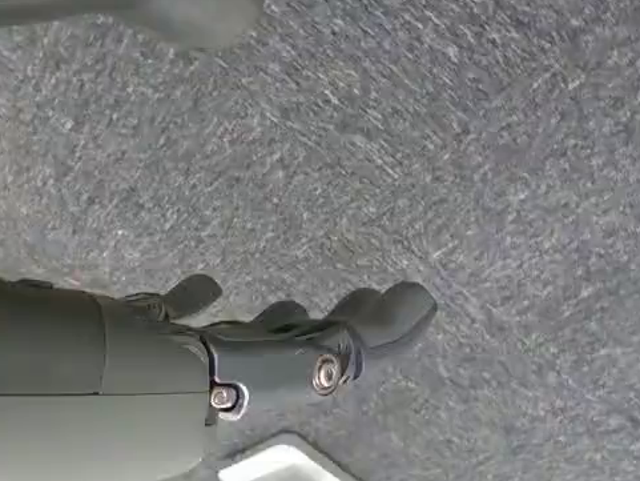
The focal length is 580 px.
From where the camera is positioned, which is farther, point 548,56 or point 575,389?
point 575,389

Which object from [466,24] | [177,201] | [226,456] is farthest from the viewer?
[226,456]

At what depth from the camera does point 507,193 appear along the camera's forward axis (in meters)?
0.709

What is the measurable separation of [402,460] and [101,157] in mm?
738

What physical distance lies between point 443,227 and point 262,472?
664 millimetres

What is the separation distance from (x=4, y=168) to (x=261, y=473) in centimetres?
73.8

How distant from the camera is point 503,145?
2.215ft

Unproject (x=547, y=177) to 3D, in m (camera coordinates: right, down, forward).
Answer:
(0.261, -0.073, 0.686)

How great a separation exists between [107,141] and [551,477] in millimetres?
893

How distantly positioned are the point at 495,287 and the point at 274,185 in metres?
0.326

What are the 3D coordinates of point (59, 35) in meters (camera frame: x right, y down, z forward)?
(-0.335, -0.263, 0.707)

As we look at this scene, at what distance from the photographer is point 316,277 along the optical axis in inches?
33.74

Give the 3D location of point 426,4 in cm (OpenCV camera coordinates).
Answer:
(10.9, -24.4, 60.0)

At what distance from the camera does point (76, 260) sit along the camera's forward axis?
0.949 metres

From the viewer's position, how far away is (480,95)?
64.5cm

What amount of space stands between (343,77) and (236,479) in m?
0.862

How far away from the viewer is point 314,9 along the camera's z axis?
62.6 cm

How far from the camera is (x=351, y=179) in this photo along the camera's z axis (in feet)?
2.440

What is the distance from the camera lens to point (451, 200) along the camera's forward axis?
73.2cm

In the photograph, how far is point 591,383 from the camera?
2.804 ft

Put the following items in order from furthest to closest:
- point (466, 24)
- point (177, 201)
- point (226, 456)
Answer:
point (226, 456)
point (177, 201)
point (466, 24)

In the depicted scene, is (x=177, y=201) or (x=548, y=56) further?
(x=177, y=201)
